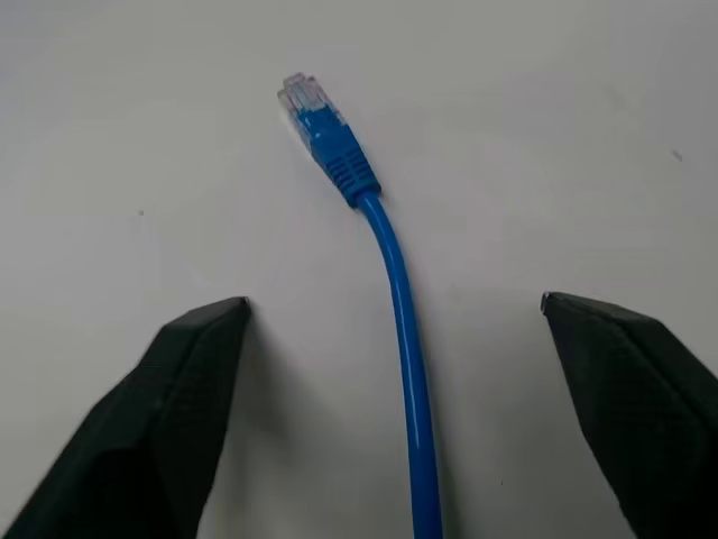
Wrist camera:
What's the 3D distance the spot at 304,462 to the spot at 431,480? I'd say 2.7 cm.
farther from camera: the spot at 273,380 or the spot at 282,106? The spot at 282,106, it's more distant.
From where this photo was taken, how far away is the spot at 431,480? Roughly 8.2 cm.
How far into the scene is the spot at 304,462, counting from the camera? Roughly 9.2 cm.
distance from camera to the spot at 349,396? I'd estimate 9.6 cm.
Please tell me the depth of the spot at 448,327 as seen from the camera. Around 10.2 cm.
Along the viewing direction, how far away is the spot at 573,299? Roughly 8.9 cm from the viewpoint.
